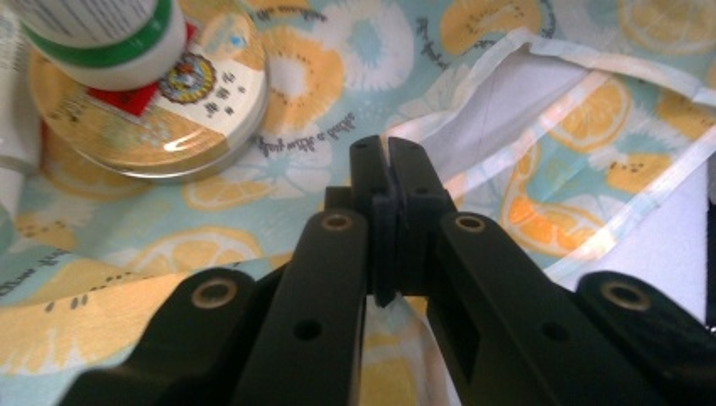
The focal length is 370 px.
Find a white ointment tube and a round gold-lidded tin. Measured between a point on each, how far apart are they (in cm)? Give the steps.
White ointment tube: pixel (19, 110), depth ~ 11.5 cm
Round gold-lidded tin: pixel (164, 131), depth ~ 11.3 cm
Difference in the image plane ~ 4.8 cm
Depth difference = 11.5 - 11.3 = 0.2 cm
Straight-line distance = sqrt(difference in the image plane**2 + depth difference**2) = sqrt(4.8**2 + 0.2**2) = 4.8 cm
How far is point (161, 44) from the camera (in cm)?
10.8
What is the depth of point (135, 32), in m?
0.099
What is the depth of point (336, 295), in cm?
6.1
